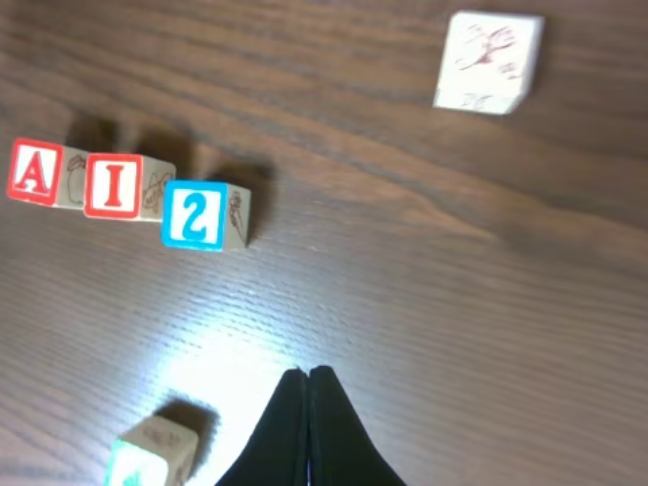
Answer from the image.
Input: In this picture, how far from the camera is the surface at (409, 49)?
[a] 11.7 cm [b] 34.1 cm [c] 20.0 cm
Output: c
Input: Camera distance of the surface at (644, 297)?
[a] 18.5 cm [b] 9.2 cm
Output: a
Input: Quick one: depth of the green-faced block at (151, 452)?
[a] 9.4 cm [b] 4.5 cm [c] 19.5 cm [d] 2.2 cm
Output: c
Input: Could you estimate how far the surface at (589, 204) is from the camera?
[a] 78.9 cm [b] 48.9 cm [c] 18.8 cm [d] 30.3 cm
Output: c
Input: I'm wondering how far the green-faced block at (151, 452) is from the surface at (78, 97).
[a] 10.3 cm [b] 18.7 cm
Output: b
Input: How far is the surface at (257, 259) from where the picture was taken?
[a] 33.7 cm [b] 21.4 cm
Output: b
